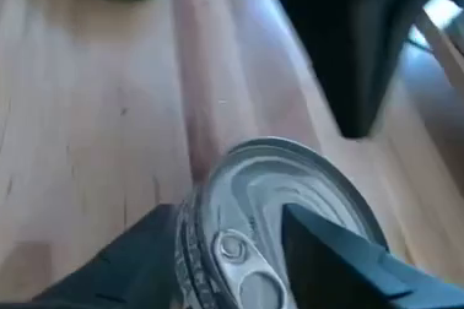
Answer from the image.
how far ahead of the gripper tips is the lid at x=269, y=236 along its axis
0.029 m
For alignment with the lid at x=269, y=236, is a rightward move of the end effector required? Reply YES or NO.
YES
